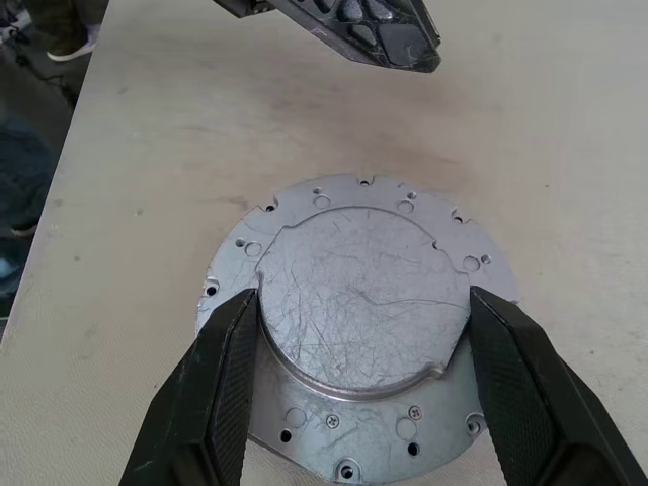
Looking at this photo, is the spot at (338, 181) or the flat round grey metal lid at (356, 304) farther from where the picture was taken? the spot at (338, 181)
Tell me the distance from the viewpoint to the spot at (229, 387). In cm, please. approx. 7.3 cm
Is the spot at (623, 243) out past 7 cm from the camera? yes
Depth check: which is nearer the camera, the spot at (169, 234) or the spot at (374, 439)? the spot at (374, 439)
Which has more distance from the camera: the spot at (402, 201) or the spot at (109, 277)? the spot at (109, 277)
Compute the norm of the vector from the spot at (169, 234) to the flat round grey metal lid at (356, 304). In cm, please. approx. 10.1 cm
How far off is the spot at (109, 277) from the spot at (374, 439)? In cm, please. approx. 12.1 cm
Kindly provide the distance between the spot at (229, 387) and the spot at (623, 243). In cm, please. approx. 17.8 cm
